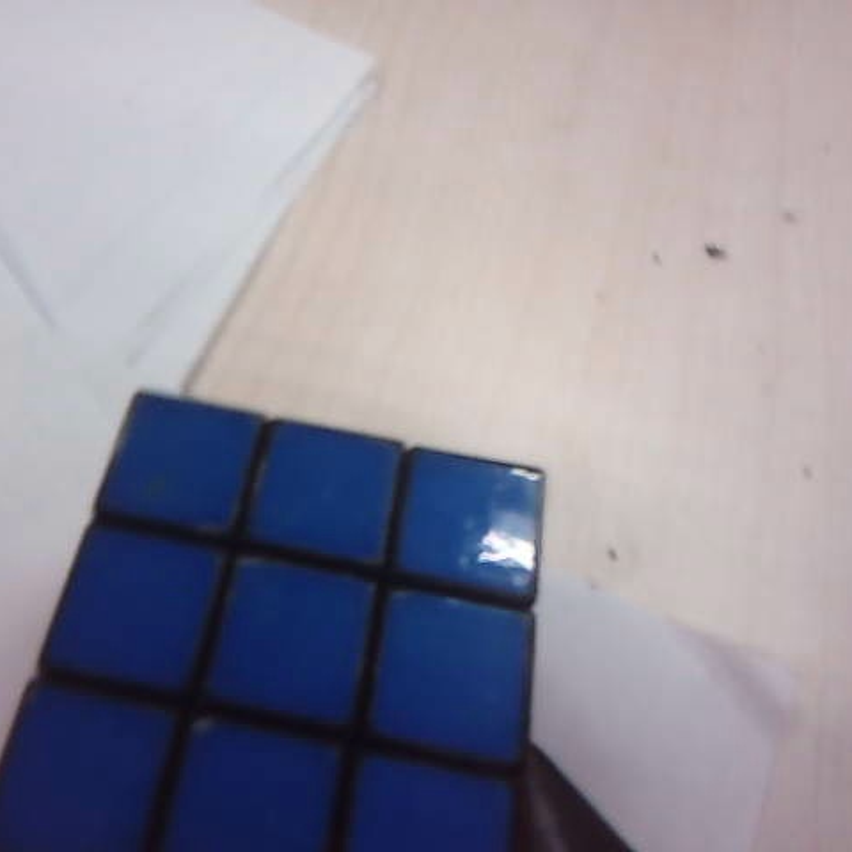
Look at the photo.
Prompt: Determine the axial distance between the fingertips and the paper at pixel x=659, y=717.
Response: about 4.0 cm

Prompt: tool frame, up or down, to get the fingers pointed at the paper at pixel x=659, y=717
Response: down

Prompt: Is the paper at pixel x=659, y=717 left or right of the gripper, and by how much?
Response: right: 7.0 cm

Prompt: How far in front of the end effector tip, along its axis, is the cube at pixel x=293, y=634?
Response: about 0.6 cm

